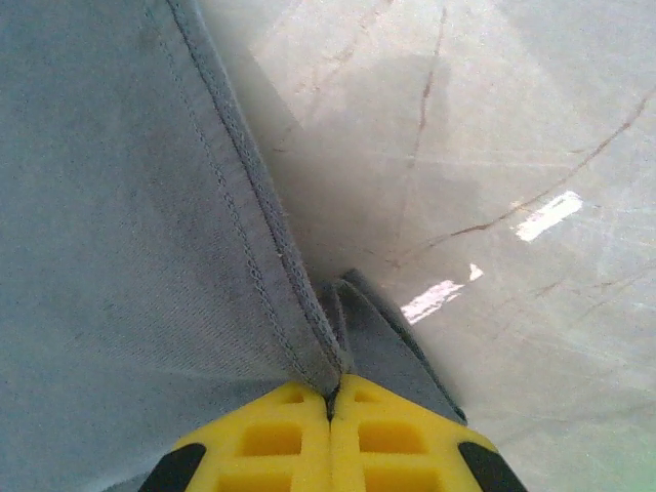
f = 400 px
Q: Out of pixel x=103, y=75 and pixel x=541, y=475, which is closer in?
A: pixel x=103, y=75
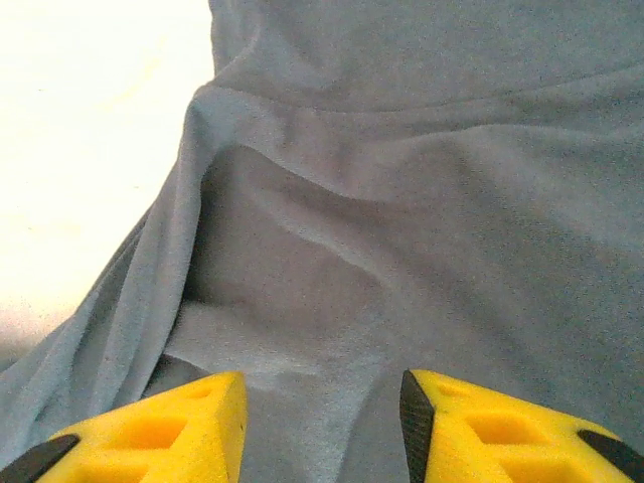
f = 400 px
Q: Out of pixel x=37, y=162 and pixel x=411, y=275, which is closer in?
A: pixel x=411, y=275
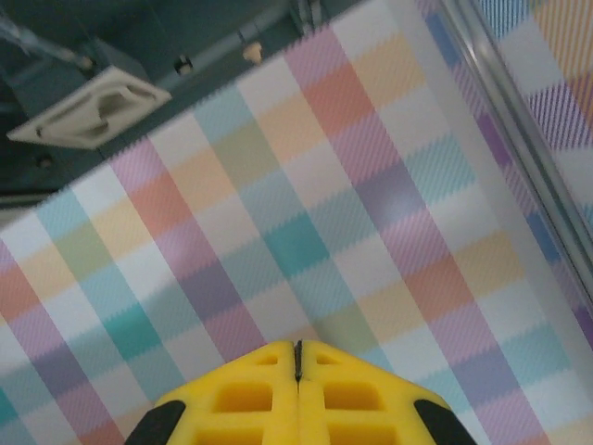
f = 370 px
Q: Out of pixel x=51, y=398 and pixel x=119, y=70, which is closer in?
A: pixel x=51, y=398
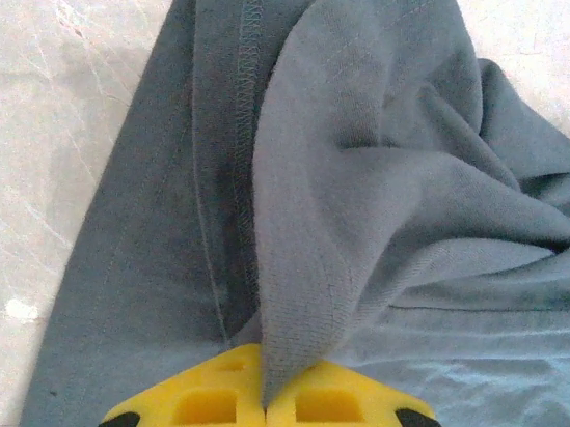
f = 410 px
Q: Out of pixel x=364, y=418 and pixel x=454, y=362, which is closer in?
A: pixel x=364, y=418
